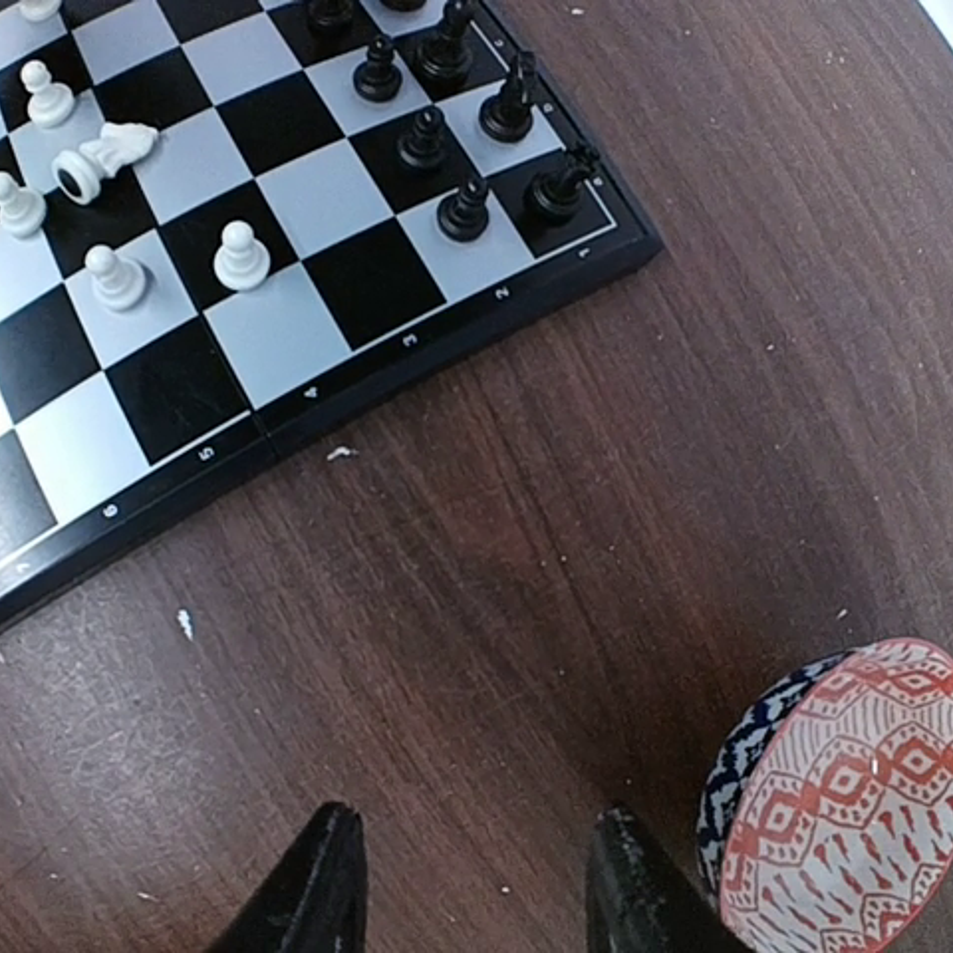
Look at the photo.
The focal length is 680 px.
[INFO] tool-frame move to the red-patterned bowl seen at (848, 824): 0.144 m to the right, then 0.118 m down, then 0.071 m forward
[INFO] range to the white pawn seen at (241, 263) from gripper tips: 0.150 m
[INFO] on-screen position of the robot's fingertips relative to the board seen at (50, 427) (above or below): below
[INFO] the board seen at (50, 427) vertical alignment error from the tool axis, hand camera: 0.032 m up
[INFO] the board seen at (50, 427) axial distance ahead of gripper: 0.092 m
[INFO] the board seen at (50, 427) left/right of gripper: left
